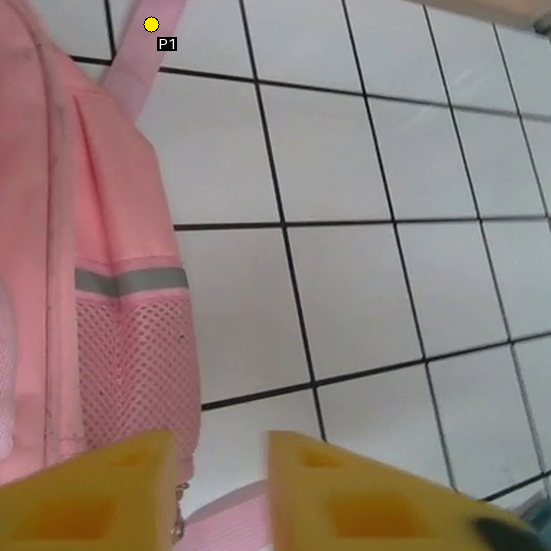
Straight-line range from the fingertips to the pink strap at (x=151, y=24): 31 centimeters.
